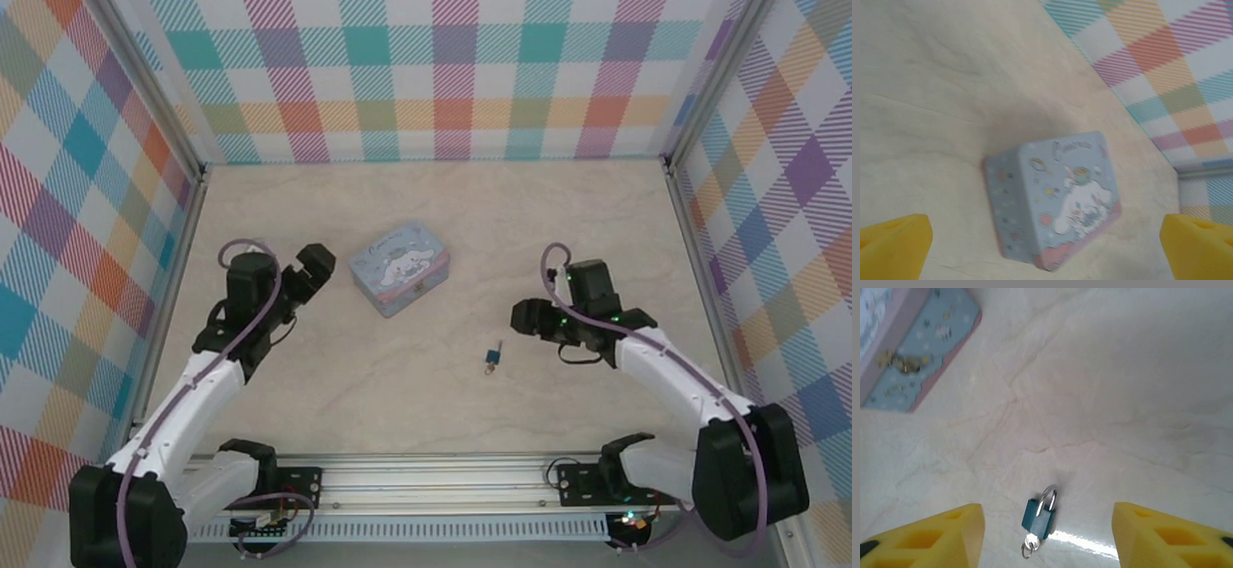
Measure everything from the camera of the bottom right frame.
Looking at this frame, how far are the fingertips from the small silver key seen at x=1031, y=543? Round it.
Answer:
13 cm
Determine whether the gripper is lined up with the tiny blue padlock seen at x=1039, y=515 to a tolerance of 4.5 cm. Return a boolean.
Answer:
False
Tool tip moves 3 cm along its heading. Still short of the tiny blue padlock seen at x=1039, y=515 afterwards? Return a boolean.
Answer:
True
